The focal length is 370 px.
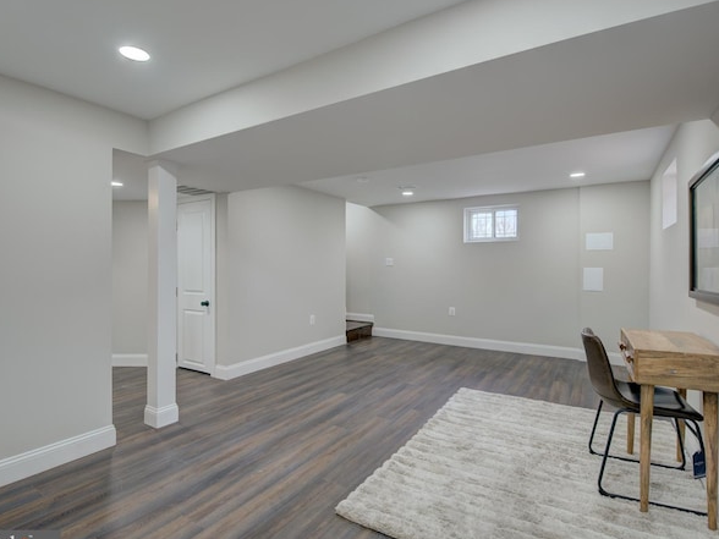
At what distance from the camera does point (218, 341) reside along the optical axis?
4451 mm

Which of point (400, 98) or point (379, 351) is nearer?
point (400, 98)

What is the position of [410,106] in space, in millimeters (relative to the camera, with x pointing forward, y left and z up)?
(2021, -274, 880)

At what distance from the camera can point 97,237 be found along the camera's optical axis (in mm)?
2729

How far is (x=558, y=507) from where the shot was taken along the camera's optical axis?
2.07 meters

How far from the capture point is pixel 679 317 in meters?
2.97

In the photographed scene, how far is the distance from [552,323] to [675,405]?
3544 mm

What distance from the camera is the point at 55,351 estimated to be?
252 cm

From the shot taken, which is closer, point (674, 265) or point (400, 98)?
point (400, 98)

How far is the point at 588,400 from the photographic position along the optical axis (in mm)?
3772

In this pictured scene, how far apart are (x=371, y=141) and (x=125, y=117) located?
6.31 ft

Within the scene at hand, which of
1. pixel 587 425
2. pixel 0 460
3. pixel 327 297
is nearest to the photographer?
pixel 0 460

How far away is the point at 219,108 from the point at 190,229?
264 cm

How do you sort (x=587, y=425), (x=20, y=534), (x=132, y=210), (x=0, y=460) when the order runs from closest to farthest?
(x=20, y=534) → (x=0, y=460) → (x=587, y=425) → (x=132, y=210)

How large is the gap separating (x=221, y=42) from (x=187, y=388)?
3489 millimetres

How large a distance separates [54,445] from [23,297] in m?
1.01

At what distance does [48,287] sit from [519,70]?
3.06 m

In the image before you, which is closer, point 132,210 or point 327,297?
point 132,210

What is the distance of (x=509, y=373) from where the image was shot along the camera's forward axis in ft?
15.4

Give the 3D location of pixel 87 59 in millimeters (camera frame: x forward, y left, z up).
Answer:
(2087, 1529, 1183)

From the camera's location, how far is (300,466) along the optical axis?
8.25 feet

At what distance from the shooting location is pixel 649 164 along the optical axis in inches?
163

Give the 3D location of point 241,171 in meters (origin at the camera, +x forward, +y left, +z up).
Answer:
(3.41, 1.08, 0.90)
